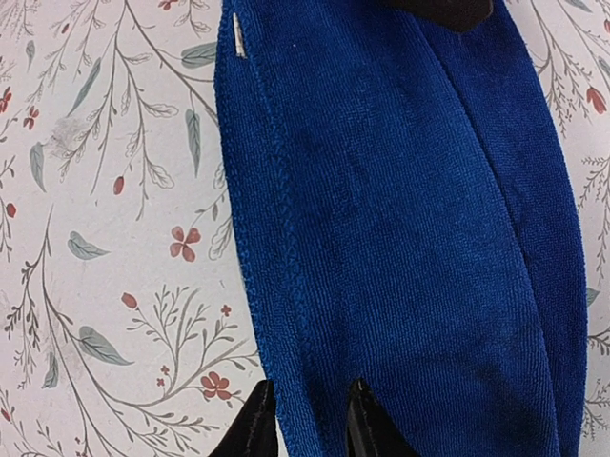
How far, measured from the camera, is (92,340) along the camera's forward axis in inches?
4.68

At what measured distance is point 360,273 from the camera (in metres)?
0.110

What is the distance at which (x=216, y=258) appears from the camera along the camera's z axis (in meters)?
0.118

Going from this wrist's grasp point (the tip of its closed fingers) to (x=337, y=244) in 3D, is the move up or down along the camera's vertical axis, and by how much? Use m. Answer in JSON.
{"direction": "up", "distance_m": 0.046}

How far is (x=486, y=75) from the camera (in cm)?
11.2

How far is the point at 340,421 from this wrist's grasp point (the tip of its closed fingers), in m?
0.026

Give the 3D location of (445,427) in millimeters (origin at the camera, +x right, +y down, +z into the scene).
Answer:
(53, 77, 100)

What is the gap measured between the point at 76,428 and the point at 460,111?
0.232 metres

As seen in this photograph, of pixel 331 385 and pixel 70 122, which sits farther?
pixel 70 122

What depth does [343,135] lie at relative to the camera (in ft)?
0.379

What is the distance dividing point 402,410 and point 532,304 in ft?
0.208

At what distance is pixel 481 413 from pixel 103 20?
10.60 inches

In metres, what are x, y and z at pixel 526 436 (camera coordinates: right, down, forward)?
(0.090, 0.086, 0.092)

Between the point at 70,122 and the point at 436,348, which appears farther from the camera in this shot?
the point at 70,122

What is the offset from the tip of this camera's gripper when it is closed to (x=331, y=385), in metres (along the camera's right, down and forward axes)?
(0.007, 0.005, 0.014)

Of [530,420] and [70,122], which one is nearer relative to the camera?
[530,420]

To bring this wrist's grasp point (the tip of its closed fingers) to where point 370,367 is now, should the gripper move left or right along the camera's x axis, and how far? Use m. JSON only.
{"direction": "right", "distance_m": 0.021}

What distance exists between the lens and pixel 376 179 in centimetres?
11.3

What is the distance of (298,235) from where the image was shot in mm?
114

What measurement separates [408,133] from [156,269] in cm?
11.0

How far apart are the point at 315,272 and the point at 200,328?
0.163 ft

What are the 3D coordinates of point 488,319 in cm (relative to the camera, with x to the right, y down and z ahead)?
(6.6, 3.4, 10.3)

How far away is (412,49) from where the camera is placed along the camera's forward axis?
11.4 cm

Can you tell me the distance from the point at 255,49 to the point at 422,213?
9.4 centimetres

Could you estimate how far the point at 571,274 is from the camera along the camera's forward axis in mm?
100
